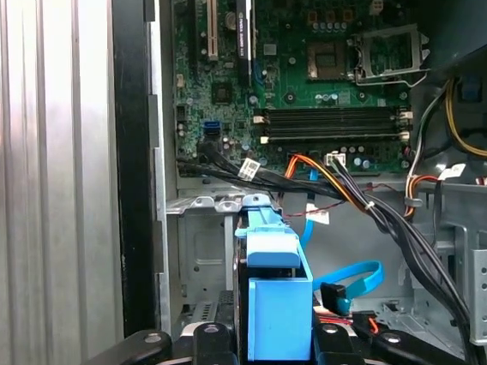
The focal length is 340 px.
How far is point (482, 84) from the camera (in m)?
0.360
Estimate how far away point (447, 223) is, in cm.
29.3
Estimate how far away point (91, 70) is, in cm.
37.5
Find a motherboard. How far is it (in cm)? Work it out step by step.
Pixel: (300, 60)
Opposite edges: (175, 70), (423, 70)
Span in pixels = 423 − 175 = 248 px
Real span ≈ 24.7 cm
Depth = focal length × real span / span in pixels = 340 × 24.7 / 248 = 33.9 cm
